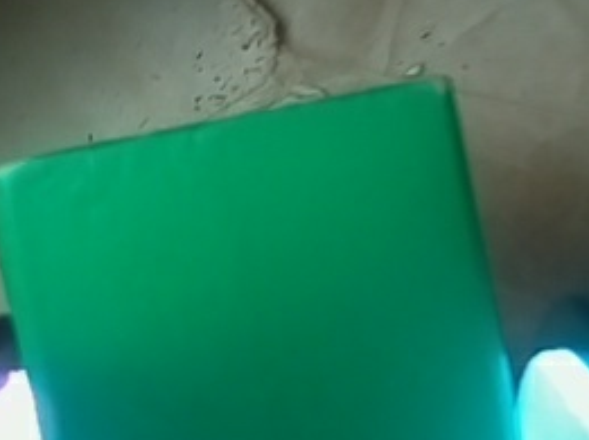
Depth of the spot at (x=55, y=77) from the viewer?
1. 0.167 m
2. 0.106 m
1
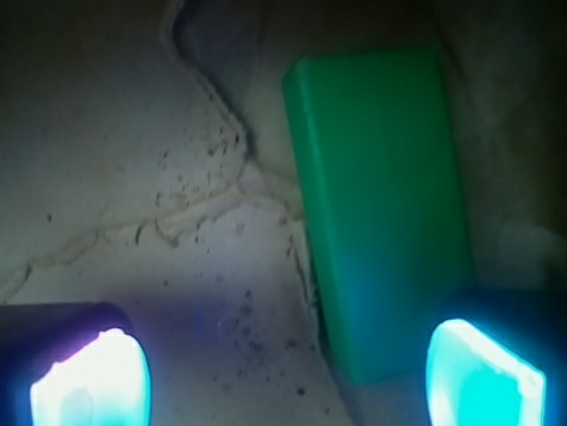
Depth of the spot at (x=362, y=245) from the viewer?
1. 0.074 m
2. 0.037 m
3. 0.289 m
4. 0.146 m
1
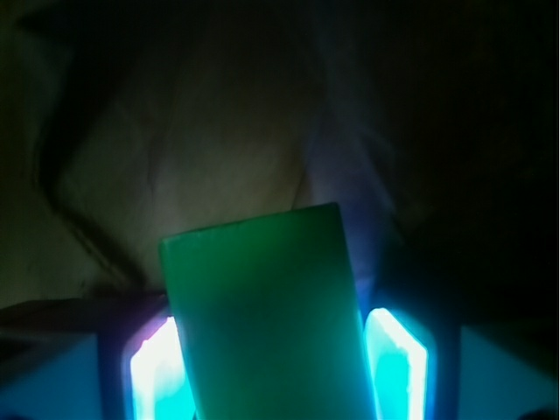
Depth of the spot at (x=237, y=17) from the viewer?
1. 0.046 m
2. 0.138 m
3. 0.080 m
3
